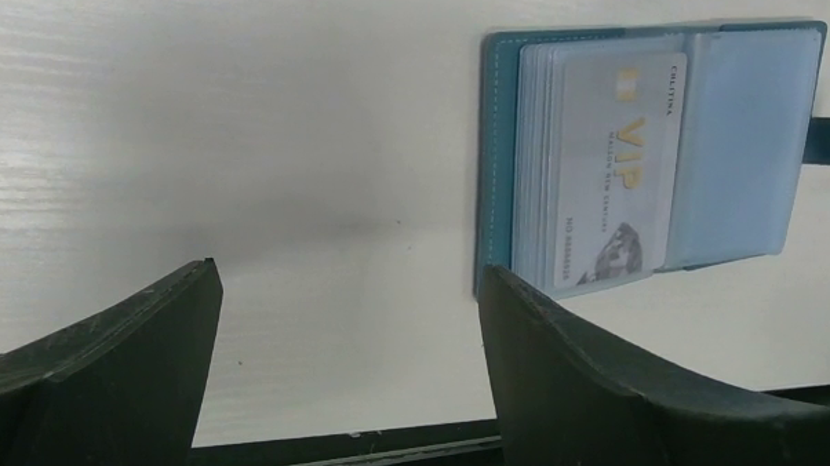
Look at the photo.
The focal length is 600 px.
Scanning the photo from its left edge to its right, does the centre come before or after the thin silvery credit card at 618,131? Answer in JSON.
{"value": "before"}
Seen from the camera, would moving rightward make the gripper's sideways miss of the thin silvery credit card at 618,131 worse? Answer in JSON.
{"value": "no"}
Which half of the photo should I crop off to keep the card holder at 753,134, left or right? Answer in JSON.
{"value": "left"}
